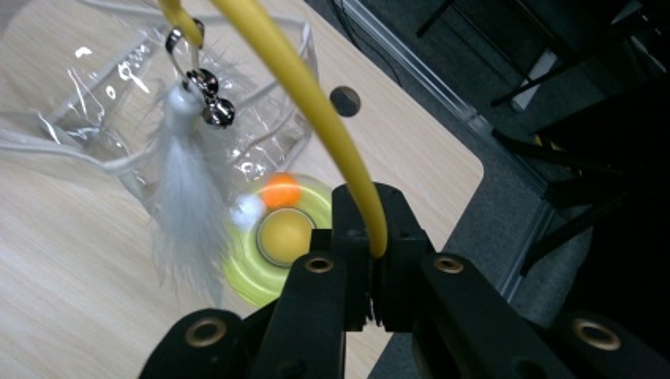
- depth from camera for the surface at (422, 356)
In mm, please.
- Its depth is about 71 millimeters.
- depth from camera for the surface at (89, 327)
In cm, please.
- That's 36.9 centimeters.
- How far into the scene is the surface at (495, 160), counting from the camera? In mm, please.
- The camera is 1369 millimeters from the surface at (495, 160).
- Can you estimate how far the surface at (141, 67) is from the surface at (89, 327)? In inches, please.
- 12.2 inches
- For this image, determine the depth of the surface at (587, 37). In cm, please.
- Roughly 106.2 centimeters from the viewpoint.
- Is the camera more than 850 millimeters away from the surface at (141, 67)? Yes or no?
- no
